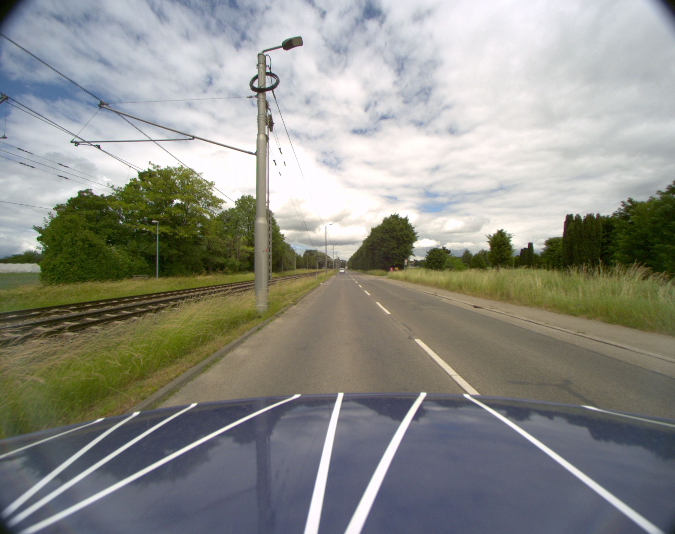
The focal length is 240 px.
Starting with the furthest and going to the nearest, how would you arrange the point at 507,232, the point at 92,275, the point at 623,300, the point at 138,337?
the point at 507,232
the point at 92,275
the point at 623,300
the point at 138,337

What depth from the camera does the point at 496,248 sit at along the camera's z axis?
23.1 meters

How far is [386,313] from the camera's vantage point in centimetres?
904

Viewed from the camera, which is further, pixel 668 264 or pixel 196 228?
pixel 196 228

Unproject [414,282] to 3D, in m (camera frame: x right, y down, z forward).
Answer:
(7.63, 1.58, 23.70)

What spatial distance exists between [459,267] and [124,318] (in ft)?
121

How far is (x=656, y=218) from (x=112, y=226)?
4011 centimetres

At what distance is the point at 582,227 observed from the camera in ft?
46.5

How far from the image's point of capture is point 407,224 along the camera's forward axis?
171 ft

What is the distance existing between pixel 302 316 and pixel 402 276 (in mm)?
23487

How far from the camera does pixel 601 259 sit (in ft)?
53.9

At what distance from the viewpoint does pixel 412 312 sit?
9117 millimetres

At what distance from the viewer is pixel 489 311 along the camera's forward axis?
9064 millimetres

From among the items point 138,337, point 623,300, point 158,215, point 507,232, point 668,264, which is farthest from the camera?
point 158,215

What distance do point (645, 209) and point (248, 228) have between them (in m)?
55.5

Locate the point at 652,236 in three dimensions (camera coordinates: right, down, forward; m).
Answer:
(13.21, -1.26, 9.98)

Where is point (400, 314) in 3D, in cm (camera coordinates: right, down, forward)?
(227, 171, 865)

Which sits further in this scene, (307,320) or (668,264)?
(668,264)

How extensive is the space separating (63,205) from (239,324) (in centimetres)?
3271

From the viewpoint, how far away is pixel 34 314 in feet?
31.6

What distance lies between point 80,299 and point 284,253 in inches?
2015

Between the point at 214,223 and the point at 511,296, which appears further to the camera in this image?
the point at 214,223

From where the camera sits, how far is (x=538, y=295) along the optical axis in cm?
931
